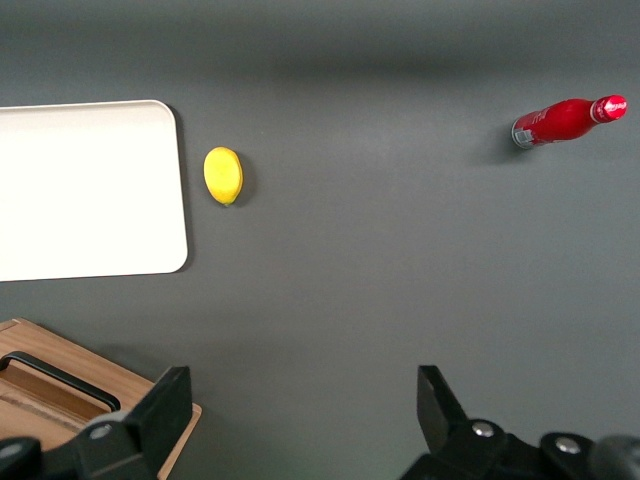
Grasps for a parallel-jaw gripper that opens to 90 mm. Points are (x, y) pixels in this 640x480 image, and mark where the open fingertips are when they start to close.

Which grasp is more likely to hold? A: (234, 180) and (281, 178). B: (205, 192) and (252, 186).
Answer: B

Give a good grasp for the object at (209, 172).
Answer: [[203, 176], [250, 175]]

